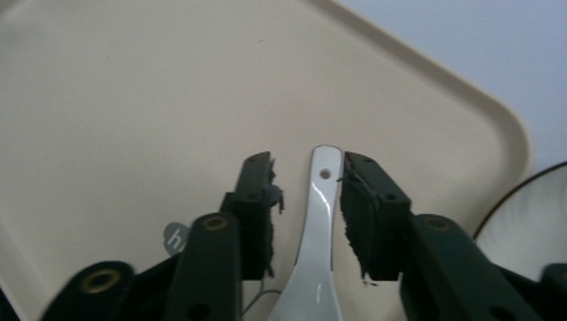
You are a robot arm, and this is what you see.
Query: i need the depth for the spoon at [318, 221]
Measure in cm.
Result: 16.1 cm
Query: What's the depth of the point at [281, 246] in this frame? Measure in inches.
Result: 6.5 in
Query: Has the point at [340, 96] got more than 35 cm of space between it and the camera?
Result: no
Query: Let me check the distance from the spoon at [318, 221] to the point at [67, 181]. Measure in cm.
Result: 16.8 cm
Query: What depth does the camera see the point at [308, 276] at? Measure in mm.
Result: 152 mm
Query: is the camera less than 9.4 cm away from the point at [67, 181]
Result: no
